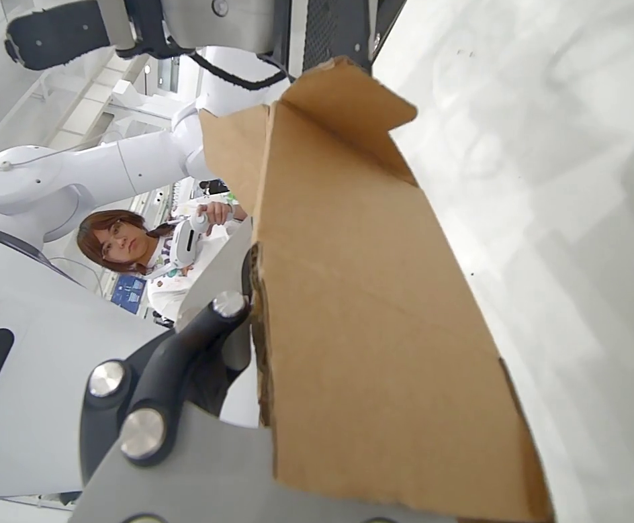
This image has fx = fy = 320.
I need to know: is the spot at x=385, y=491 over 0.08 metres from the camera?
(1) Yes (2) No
2

